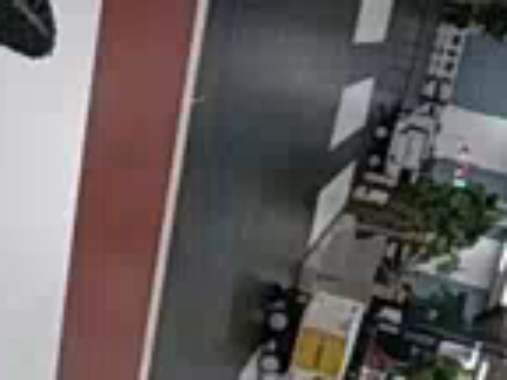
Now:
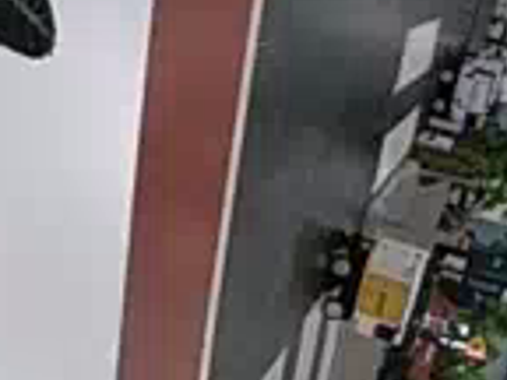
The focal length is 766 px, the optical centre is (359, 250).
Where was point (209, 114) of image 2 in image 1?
[144, 169]
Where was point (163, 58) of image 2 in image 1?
[99, 113]
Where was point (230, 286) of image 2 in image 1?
[164, 341]
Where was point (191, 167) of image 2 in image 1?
[126, 221]
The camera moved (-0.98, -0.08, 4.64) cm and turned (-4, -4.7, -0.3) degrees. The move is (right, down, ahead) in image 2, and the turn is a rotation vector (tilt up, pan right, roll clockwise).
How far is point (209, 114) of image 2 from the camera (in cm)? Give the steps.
In image 1: (144, 169)
Lens distortion: small
With the camera's turn undone = (144, 169) rotated by (4, 4.7, 0.3) degrees = (209, 116)
Disparity in y = 116 - 114 = 2 px, too small to triangulate
Depth by eye ≈ 291.1 cm
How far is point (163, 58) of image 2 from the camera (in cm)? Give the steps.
In image 1: (99, 113)
Lens distortion: small
With the camera's turn undone = (99, 113) rotated by (4, 4.7, 0.3) degrees = (165, 60)
Disparity in x = 165 - 163 = 2 px, too small to triangulate
Depth by eye ≈ 243.3 cm
